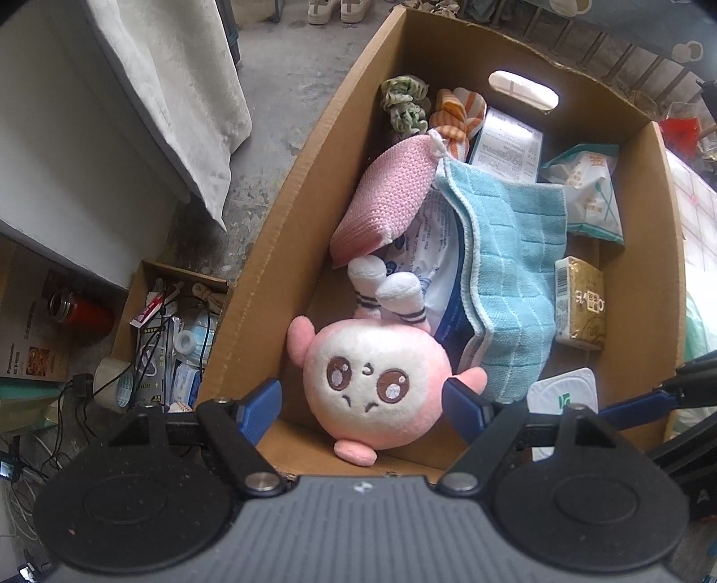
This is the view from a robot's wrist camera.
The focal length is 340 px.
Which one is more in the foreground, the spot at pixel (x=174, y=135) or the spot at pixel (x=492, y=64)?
the spot at pixel (x=492, y=64)
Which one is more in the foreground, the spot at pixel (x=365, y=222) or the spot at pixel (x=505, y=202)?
the spot at pixel (x=365, y=222)
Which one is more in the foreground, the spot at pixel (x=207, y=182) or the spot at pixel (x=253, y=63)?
the spot at pixel (x=207, y=182)
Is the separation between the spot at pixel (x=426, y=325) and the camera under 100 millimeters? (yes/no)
no
